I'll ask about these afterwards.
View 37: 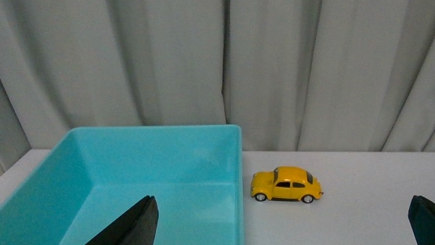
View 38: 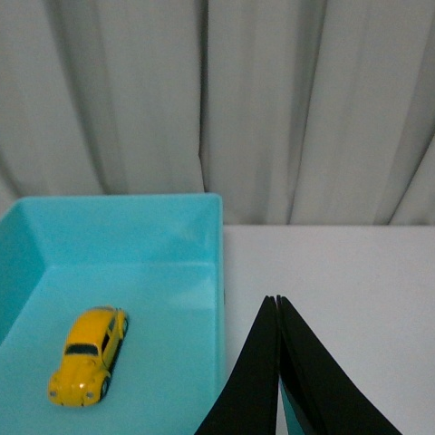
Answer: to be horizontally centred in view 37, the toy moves left.
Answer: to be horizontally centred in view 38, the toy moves right.
